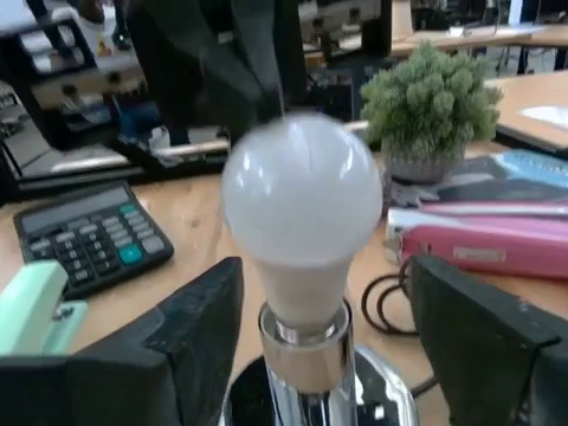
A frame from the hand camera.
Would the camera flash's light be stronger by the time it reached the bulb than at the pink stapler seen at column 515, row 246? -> Yes.
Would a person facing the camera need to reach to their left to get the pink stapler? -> Yes.
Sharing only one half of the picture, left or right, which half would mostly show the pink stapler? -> Right.
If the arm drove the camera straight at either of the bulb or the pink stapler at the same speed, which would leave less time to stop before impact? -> The bulb.
